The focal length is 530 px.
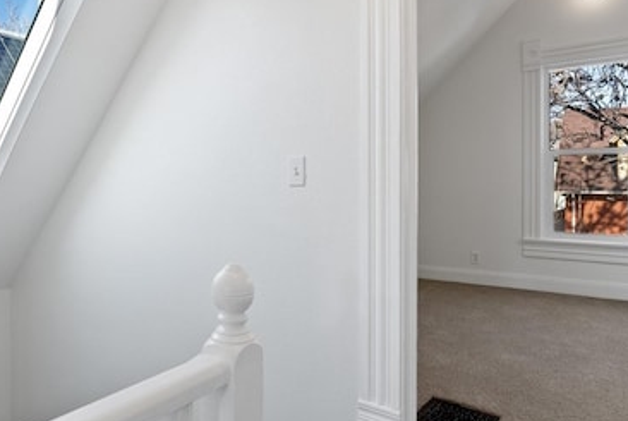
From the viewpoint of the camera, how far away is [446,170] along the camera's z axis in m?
5.47

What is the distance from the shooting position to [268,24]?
6.53ft

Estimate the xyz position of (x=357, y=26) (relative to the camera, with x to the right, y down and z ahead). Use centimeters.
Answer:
(14, -62, 179)

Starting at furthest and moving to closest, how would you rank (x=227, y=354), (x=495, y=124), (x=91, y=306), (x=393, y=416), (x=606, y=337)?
(x=495, y=124)
(x=606, y=337)
(x=91, y=306)
(x=393, y=416)
(x=227, y=354)

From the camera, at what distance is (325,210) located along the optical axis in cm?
191

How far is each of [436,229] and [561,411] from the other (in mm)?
3049

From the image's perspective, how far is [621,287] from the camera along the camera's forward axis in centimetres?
481

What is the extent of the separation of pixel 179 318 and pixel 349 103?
1282 mm

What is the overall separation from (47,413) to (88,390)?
0.45 m

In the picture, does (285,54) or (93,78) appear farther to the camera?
(93,78)

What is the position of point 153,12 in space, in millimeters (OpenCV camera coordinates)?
(-741, -914, 2310)

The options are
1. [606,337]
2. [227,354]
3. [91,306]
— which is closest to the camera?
[227,354]

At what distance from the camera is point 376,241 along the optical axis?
179 cm

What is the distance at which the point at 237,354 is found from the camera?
1041mm

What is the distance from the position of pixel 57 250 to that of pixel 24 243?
9.4 inches

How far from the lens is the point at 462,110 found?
5.33m

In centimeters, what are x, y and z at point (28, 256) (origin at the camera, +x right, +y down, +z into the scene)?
(-173, 29, 299)

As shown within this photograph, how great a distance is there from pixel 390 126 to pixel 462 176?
383cm

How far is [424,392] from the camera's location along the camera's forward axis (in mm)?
2687

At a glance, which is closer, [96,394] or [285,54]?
[285,54]

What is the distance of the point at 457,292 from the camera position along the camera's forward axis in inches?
197

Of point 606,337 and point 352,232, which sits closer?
point 352,232

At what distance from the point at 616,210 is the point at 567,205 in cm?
35
